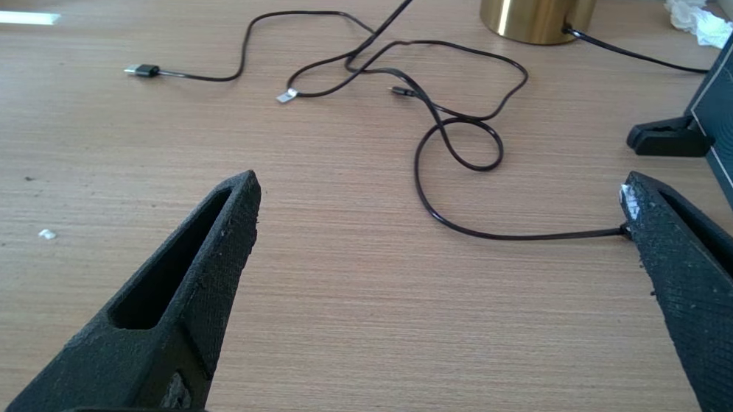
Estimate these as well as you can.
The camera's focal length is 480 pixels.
Behind pixel column 29, row 214, at a greater camera distance, sits pixel column 673, row 17, by 122 mm.
In this image, the depth of pixel column 109, row 385 is roughly 65 mm.
Pixel column 191, row 319 is at a depth of 81 mm.
The estimated depth of pixel column 512, row 279 from the camera is 301 mm.
Going straight from pixel column 552, row 391 to pixel column 94, row 386 covers 248 mm.
